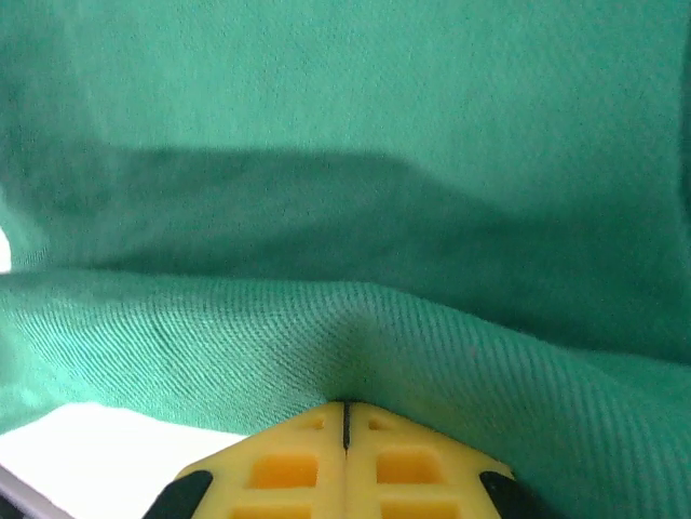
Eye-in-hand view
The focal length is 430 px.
depth of the spot at pixel <423, 270> (cm): 11
measured depth of the spot at pixel <276, 208> (cm): 12
range to the spot at pixel <313, 398> (cm): 9
closest between the spot at pixel <199, 22> and the spot at pixel <472, 65>: spot at pixel <472, 65>
depth reading for the spot at pixel <423, 349> (cm): 8
